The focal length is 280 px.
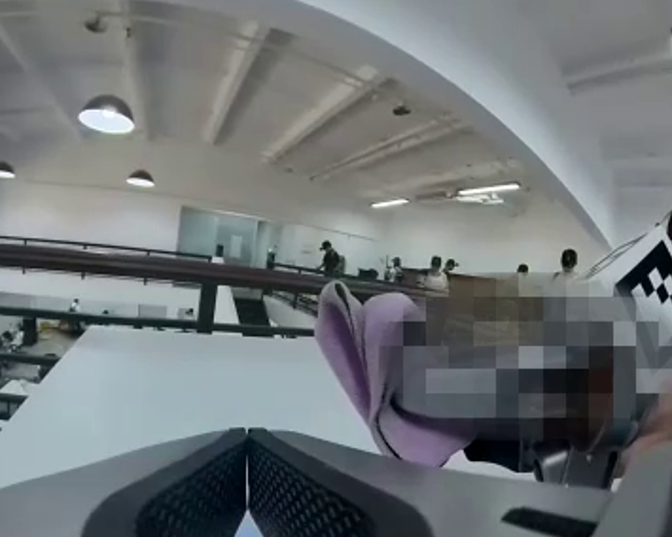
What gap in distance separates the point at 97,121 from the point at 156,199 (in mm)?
3883

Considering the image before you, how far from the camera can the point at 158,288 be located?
5.78 meters

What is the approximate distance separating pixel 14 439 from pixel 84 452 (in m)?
0.11

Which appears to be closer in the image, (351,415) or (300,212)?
(351,415)

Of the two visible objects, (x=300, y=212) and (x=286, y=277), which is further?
(x=300, y=212)

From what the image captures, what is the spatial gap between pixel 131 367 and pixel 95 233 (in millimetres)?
6332

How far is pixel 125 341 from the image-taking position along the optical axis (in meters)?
0.62

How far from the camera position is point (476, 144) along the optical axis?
15.679ft

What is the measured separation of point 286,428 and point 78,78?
547.6 cm

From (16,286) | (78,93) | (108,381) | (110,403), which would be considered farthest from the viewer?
(16,286)

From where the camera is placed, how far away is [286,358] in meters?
0.81

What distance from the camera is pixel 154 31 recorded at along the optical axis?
2537 millimetres

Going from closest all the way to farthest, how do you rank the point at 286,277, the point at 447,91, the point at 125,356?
the point at 125,356 < the point at 286,277 < the point at 447,91

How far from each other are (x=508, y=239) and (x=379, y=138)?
10.344ft

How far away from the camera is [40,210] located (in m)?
3.94

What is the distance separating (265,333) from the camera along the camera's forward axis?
42.37 inches

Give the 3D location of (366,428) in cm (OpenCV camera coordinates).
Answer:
(7.0, 29.7, 50.8)

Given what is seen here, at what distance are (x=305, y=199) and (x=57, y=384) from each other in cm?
681.0

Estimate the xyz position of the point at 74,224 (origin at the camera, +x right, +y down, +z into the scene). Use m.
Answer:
(-5.451, -1.098, 4.405)

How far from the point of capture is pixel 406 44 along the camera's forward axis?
1.40 metres

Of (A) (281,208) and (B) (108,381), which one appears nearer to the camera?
(B) (108,381)

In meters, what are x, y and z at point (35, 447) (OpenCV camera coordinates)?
(-0.359, 0.231, 0.185)

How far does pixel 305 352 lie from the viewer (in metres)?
0.90
